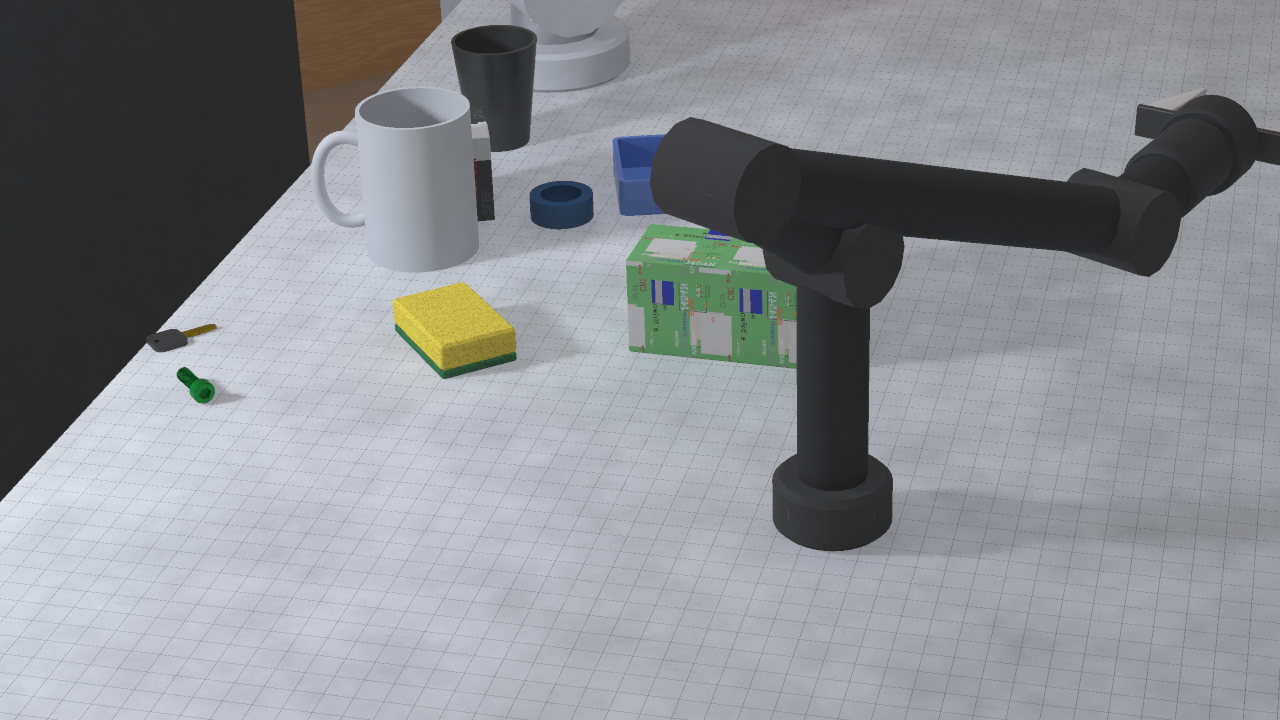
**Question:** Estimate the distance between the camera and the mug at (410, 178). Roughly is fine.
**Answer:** ~1.8 m.

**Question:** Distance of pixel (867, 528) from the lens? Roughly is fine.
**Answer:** ~1.5 m.

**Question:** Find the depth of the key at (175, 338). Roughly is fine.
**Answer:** ~1.8 m.

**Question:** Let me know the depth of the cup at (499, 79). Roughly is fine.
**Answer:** ~2.0 m.

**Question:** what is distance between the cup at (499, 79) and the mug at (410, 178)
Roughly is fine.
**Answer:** ~0.2 m.

